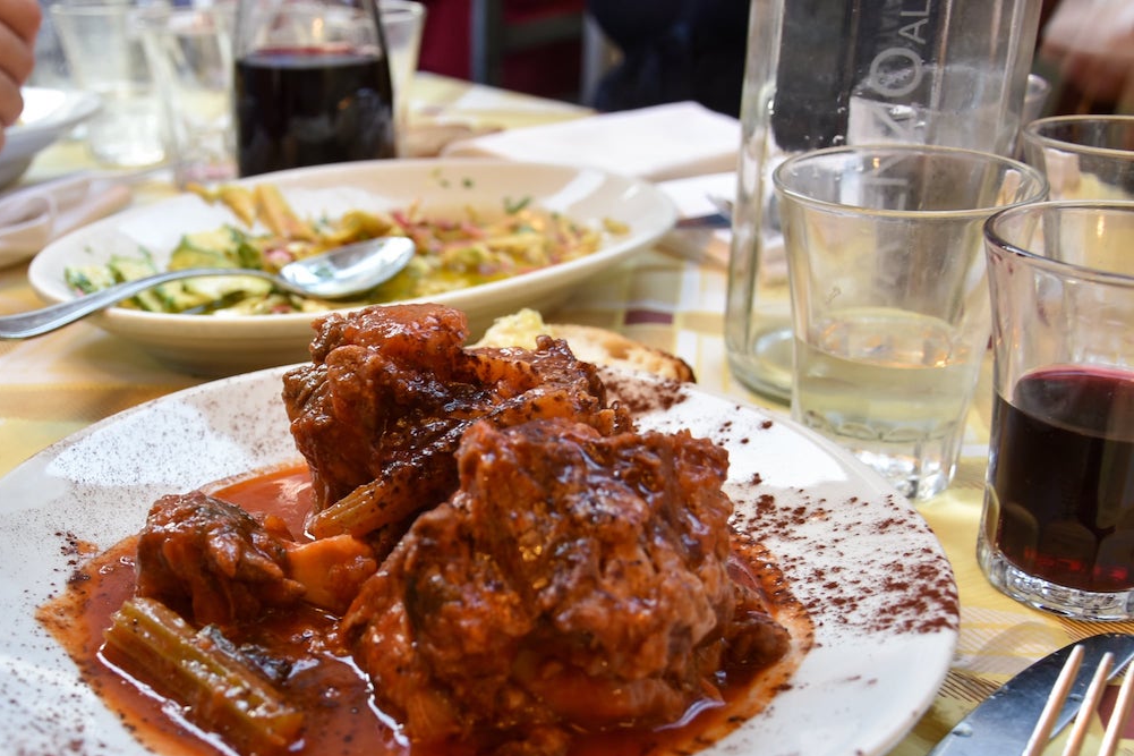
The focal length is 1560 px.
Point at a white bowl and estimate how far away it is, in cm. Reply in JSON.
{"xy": [338, 197], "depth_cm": 69.6}
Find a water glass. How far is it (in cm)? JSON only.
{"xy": [892, 296], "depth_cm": 47.5}
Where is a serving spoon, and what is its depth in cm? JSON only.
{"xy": [288, 279], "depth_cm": 58.6}
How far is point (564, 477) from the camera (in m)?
0.35
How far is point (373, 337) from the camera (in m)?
0.42
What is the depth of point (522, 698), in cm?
35.4
